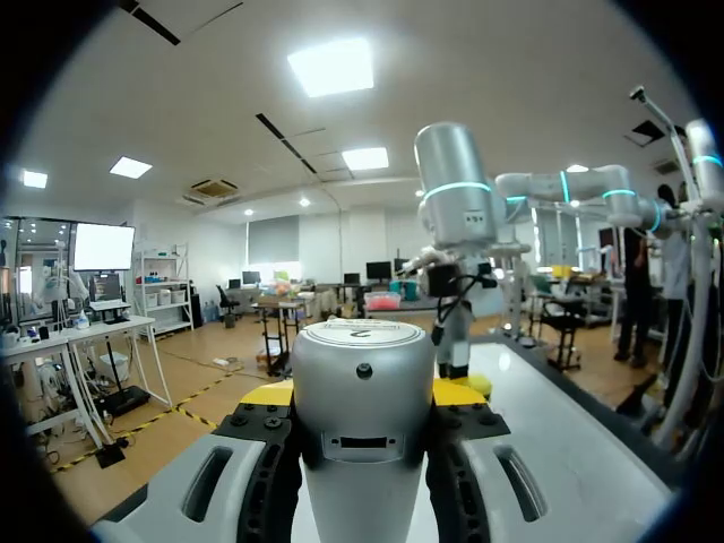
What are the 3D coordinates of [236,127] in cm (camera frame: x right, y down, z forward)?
(-139.1, -162.4, 188.9)

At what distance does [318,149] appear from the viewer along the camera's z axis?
277.6 cm

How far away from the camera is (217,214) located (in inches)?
174.76

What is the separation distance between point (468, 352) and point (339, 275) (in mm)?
4729

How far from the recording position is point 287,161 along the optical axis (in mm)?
2979

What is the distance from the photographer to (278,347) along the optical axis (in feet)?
8.68

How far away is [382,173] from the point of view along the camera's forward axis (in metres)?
3.75

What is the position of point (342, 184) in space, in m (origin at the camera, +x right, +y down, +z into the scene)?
(-0.443, -1.647, 3.928)

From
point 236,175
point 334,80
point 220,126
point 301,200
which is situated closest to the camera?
point 334,80

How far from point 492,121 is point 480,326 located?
2.95m

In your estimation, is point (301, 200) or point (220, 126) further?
point (301, 200)

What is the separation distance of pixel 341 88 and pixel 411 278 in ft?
5.93

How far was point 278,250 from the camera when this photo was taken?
5.12 meters

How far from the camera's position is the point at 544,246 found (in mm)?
3667

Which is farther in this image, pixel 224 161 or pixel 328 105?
pixel 224 161

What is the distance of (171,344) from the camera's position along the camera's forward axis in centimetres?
272.3

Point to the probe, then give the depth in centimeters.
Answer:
[362,386], 6.6 centimeters

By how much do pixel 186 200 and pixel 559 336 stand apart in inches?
259.47
